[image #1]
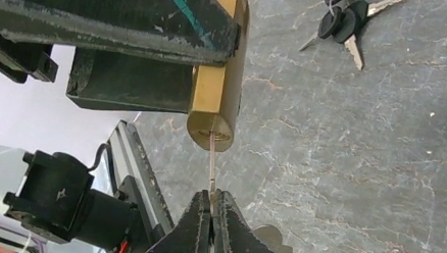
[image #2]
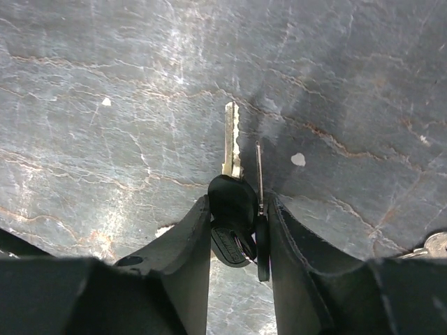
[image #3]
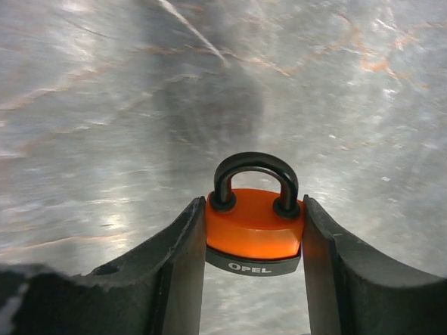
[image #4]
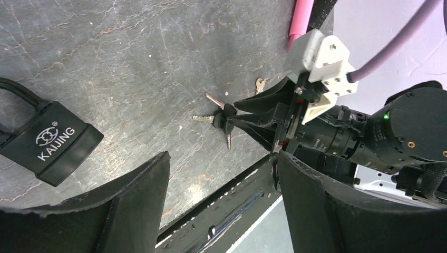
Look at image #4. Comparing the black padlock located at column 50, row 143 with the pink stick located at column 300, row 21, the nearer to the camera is the black padlock.
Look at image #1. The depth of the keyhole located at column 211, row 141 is 15.5 centimetres.
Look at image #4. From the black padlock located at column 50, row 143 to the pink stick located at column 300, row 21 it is 45.3 centimetres.
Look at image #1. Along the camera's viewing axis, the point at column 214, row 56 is 12.9 centimetres out.
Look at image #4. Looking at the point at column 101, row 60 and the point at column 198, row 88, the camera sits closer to the point at column 101, row 60.
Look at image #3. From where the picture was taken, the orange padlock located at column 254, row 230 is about 13.2 centimetres away.
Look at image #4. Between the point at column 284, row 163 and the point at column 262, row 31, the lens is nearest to the point at column 284, row 163.
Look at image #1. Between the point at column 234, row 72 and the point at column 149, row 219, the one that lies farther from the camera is the point at column 149, row 219.
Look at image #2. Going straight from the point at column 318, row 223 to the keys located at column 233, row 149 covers 6.0 centimetres.
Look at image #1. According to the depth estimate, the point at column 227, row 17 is 13.2 centimetres from the camera.
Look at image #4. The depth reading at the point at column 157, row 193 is 11.8 centimetres.
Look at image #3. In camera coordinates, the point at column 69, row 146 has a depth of 16.2 centimetres.
